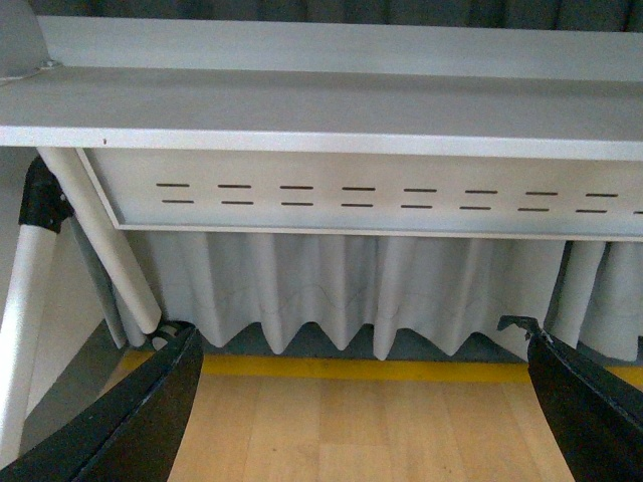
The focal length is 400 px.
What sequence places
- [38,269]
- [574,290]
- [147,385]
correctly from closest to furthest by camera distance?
[147,385] < [38,269] < [574,290]

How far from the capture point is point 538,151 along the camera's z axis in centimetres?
38.8

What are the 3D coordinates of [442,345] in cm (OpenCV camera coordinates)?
(24.3, 19.8, 80.0)

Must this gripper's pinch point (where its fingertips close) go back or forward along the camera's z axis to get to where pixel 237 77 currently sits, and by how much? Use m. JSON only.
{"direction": "forward", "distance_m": 0.435}

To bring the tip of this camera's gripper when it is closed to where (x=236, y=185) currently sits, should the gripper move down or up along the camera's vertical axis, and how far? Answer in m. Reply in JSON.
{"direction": "up", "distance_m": 0.108}

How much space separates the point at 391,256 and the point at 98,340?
1.814ft

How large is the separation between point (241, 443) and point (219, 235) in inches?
14.16

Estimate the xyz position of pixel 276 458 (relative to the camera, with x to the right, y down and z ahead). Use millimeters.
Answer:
(-73, 348, 656)

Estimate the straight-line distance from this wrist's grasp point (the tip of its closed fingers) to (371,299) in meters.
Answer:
0.69

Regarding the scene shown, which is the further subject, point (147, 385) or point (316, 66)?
point (316, 66)

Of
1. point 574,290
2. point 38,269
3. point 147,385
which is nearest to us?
point 147,385

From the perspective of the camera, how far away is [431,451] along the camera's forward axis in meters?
0.67

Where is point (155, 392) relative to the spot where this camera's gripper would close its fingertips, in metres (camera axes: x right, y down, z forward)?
(-0.041, 0.006, -0.025)

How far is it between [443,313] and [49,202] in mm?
675

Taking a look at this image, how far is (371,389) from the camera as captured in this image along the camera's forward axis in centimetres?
78.4

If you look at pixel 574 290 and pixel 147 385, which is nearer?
pixel 147 385

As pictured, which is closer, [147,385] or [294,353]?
[147,385]

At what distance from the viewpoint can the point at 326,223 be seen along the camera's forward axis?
0.60 m

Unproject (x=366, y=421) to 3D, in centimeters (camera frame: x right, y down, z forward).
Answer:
(8.1, 31.5, 72.1)

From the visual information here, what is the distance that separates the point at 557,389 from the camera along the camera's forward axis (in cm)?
8.6

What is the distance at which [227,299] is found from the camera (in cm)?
78.7

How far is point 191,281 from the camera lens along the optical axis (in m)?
0.74

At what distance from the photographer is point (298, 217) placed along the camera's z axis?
1.969 feet

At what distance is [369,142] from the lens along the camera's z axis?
378mm

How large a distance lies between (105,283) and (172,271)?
0.12m

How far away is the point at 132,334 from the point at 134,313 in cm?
12.6

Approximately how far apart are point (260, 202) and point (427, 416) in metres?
0.49
